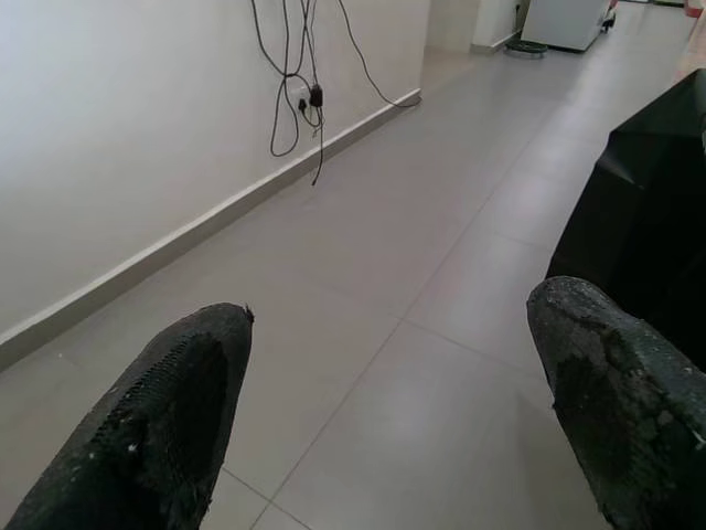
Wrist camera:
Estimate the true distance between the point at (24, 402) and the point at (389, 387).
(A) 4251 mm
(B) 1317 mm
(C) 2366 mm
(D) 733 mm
D
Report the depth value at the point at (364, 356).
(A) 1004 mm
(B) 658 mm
A
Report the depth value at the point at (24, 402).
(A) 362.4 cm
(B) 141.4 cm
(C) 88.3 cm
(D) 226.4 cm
C
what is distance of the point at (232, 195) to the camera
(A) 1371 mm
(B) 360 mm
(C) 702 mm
A
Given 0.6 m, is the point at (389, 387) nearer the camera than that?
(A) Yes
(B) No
B
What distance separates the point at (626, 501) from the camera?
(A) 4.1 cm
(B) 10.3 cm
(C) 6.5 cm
C
